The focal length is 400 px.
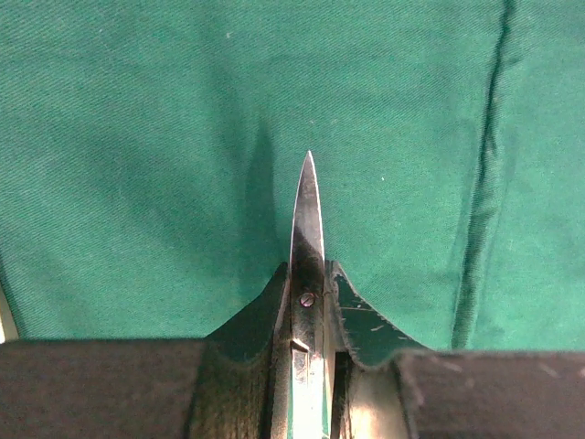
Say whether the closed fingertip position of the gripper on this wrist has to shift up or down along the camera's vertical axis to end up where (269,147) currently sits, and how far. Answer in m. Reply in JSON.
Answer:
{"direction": "up", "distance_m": 0.043}

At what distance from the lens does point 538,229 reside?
0.178m

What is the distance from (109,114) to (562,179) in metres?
0.183

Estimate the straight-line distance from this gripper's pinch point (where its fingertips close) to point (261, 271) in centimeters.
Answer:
1.8

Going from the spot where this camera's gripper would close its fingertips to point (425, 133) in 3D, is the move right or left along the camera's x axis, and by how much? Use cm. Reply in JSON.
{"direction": "right", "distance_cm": 4.3}

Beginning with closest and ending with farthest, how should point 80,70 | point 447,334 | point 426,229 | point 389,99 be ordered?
point 80,70, point 389,99, point 426,229, point 447,334

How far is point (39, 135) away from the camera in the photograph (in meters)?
0.111

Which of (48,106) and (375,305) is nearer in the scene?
(48,106)

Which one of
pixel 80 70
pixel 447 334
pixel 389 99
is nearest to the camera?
pixel 80 70

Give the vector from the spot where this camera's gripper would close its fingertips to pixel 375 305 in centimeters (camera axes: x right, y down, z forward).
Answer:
(2.9, 1.7, 1.9)

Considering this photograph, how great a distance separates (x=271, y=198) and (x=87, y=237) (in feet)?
0.195

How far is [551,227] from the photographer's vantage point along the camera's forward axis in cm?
18.0

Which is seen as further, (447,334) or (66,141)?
(447,334)

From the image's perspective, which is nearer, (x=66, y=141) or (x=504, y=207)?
(x=66, y=141)

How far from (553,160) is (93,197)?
0.590 ft

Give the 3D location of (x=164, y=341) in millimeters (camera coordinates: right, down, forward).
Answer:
(-11, 10, 34)

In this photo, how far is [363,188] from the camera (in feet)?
0.476

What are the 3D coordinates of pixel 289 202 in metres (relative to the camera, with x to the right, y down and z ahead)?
(-0.001, -0.006, 0.139)

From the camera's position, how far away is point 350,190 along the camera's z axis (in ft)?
0.472

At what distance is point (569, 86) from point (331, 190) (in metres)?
0.106

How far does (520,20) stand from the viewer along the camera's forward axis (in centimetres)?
13.6

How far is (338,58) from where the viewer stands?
12.5 centimetres

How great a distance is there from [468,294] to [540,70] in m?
0.099

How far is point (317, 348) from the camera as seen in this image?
131 mm

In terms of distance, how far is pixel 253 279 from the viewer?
14.7 cm

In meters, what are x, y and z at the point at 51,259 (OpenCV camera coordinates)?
(-0.075, 0.012, 0.125)

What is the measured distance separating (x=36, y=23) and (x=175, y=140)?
44mm
